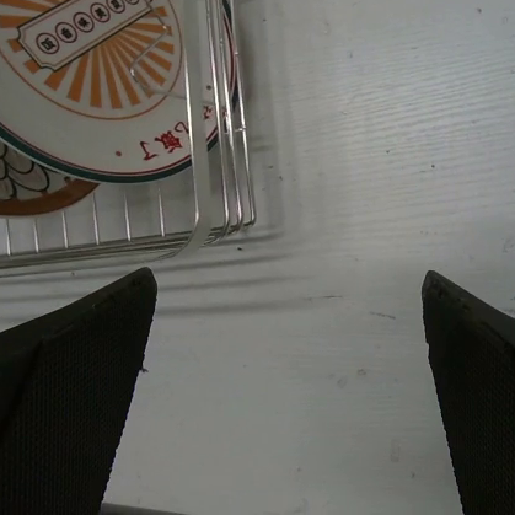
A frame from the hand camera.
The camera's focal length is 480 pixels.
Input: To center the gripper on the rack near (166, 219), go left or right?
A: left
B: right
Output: A
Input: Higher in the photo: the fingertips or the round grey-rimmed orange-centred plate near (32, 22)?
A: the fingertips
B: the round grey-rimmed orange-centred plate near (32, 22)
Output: B
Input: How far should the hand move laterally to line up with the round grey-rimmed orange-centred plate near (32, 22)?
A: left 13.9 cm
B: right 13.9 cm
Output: A
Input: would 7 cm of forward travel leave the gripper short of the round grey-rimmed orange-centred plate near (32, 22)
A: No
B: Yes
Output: B
